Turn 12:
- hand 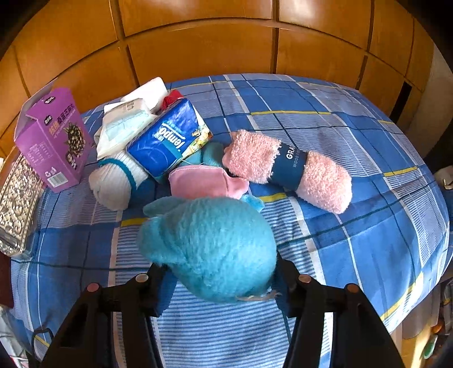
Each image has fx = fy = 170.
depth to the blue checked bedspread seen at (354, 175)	171mm
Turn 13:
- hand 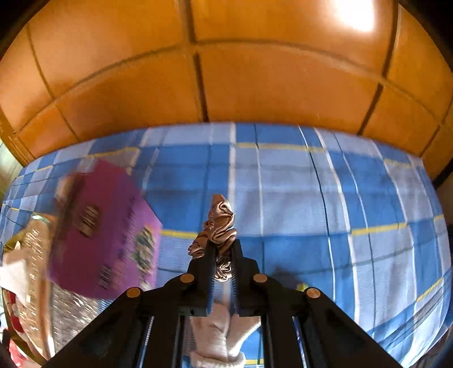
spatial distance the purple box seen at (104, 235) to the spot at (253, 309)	110mm
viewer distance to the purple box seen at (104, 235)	105mm
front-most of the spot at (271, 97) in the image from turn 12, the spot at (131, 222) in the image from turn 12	the spot at (131, 222) in the image from turn 12
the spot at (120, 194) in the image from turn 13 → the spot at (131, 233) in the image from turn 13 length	37mm
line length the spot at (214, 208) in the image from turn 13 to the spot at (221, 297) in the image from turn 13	121mm
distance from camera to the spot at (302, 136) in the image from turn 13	290mm
